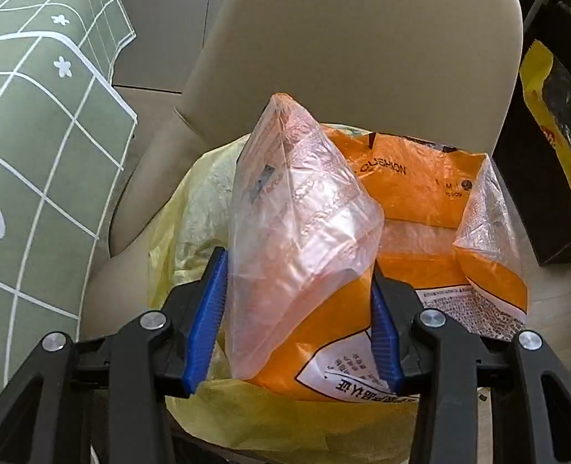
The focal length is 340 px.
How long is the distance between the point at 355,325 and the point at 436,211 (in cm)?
6.3

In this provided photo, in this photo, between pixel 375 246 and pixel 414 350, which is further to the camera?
pixel 375 246

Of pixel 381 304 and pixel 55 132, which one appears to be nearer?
pixel 381 304

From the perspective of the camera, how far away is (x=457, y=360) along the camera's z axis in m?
0.066

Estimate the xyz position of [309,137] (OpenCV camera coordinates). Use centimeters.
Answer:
(0.9, -3.3, 11.7)

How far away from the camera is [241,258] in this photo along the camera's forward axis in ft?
0.359

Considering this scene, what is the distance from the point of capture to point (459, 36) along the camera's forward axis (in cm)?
32.9

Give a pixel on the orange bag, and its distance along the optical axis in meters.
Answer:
(309, 264), 0.096 meters

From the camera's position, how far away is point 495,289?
119 mm

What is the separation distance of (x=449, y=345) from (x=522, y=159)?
1822 millimetres

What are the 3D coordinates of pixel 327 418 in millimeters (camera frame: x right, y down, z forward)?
(16, 77, 124)

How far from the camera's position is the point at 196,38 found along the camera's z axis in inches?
40.57

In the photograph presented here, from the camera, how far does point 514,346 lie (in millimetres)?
67

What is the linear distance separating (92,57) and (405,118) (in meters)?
0.368

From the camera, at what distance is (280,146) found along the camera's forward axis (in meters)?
0.115

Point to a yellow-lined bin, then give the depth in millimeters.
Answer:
(182, 241), 162 millimeters

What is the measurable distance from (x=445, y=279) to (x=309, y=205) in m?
0.067

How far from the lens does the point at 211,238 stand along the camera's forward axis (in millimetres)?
164

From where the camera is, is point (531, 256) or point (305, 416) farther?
point (531, 256)
